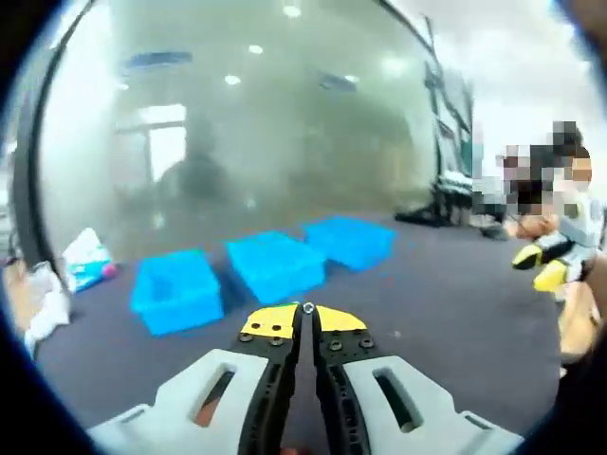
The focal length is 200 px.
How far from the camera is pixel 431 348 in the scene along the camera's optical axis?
15.5cm

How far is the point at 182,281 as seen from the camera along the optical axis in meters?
0.238

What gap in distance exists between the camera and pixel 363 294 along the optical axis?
279 mm

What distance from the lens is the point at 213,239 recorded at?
0.486m

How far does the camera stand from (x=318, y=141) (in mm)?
618

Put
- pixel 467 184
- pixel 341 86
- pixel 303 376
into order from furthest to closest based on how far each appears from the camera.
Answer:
pixel 341 86
pixel 467 184
pixel 303 376

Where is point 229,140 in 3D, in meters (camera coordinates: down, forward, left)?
(-0.203, 0.460, 0.207)

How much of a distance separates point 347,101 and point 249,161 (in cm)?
44.8

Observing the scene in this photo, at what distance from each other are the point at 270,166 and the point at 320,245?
270 mm

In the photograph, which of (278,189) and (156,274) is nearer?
(156,274)

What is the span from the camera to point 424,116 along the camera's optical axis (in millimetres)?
1042

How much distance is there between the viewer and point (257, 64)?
1.454ft

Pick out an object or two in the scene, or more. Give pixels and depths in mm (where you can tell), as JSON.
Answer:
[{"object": "white packet", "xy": [84, 266]}, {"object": "dark table", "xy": [446, 313], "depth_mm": 203}, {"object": "small silver nut", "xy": [307, 307]}]

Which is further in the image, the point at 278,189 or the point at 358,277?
the point at 278,189

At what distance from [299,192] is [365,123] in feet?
1.380

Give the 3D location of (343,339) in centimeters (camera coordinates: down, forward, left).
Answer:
(4.8, 7.0, -1.4)

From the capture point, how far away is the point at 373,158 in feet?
2.583

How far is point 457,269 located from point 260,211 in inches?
19.89
